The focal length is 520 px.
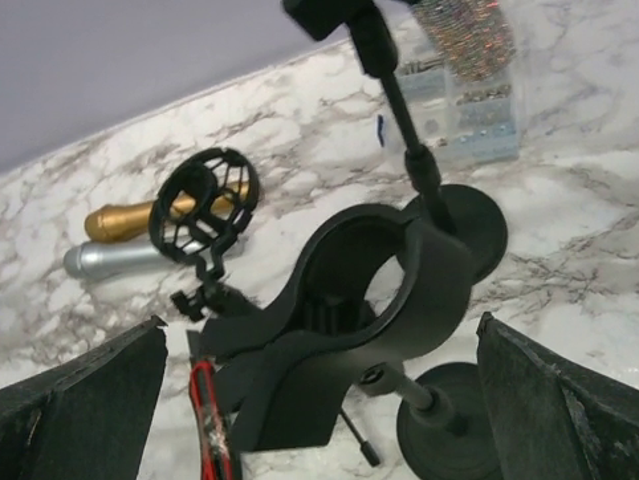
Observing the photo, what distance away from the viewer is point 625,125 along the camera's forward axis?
1.599ft

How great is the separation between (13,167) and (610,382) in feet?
3.082

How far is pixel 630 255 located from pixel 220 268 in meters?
0.346

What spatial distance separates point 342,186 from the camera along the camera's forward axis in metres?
0.586

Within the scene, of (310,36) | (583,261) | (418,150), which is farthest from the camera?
(583,261)

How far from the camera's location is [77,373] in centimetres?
10.5

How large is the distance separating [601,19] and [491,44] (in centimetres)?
36.9

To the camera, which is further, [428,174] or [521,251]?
[521,251]

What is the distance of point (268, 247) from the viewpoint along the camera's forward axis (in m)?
0.589

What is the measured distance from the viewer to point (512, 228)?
488 millimetres

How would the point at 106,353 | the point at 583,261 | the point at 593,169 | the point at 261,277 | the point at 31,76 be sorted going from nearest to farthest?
1. the point at 106,353
2. the point at 583,261
3. the point at 593,169
4. the point at 261,277
5. the point at 31,76

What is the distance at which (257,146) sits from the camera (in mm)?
661

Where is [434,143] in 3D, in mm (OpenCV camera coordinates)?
(122, -102, 555)

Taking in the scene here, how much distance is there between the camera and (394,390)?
239mm

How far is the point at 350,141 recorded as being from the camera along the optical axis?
1.996 ft

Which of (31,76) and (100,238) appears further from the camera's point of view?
(31,76)

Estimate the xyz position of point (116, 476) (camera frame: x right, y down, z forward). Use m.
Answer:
(-0.046, 0.053, 0.116)

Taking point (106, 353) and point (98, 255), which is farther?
point (98, 255)

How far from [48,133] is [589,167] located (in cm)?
73.8

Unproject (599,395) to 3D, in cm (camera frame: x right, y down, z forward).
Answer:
(4.9, 2.7, 8.7)

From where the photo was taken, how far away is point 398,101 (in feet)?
1.085

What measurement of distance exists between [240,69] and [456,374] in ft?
1.657

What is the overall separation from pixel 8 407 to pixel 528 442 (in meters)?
0.100
